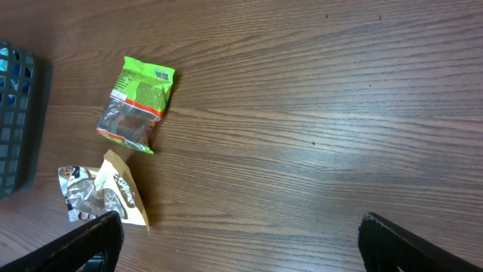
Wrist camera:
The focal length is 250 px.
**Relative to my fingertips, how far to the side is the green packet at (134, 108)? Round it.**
0.19 m to the left, approximately.

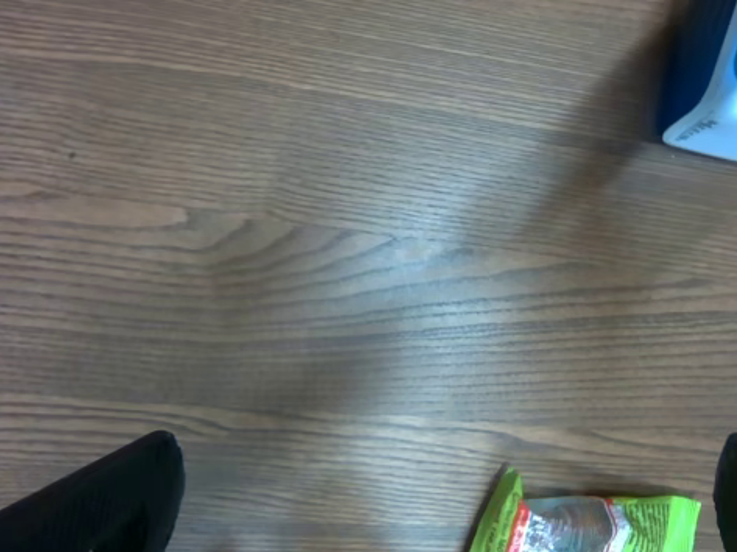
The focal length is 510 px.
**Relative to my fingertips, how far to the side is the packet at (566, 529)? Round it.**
0.09 m to the right, approximately.

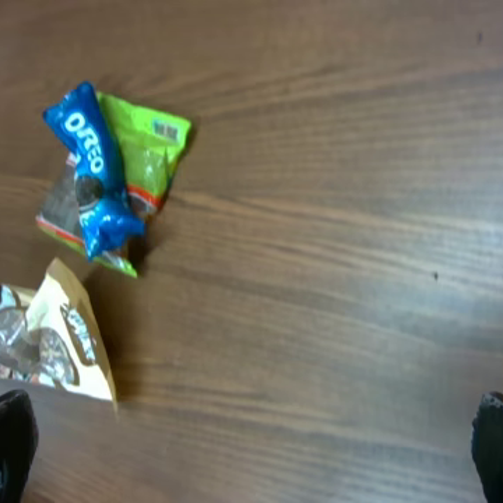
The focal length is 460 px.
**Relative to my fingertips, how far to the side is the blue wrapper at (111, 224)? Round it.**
0.12 m to the left, approximately.

